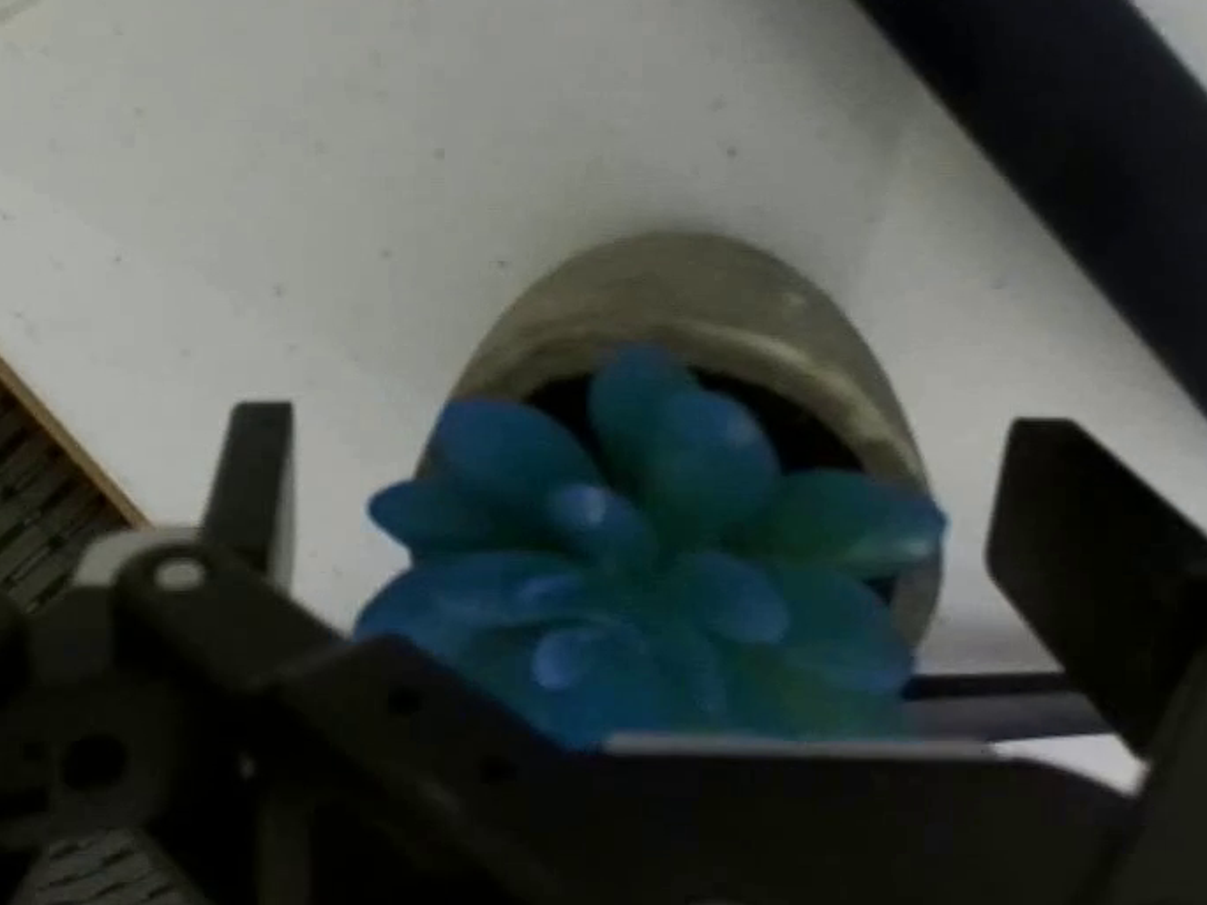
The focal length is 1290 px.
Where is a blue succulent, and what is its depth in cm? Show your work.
Location: (639, 579)
Edge pixels: (430, 451), (899, 697)
Span in the image = √((899 - 430)² + (697 - 451)²) = 530 px
True span ≈ 5.6 cm
Depth = focal length × true span / span in the image = 1290 × 5.6 / 530 = 13.6 cm
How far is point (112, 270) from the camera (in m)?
0.218
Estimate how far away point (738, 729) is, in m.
0.136
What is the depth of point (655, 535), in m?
0.139
